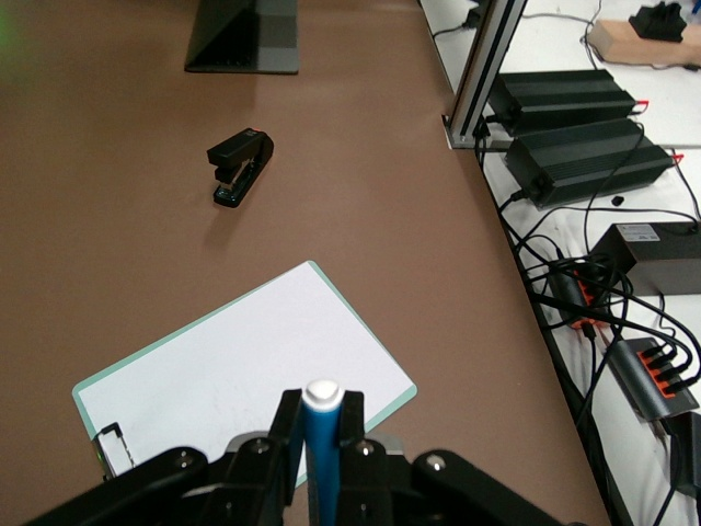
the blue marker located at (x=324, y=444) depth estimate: 15 cm
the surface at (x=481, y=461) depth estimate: 45 cm
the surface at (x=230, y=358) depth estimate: 48 cm
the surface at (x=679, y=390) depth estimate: 49 cm
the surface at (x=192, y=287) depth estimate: 53 cm
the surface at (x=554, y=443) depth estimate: 47 cm
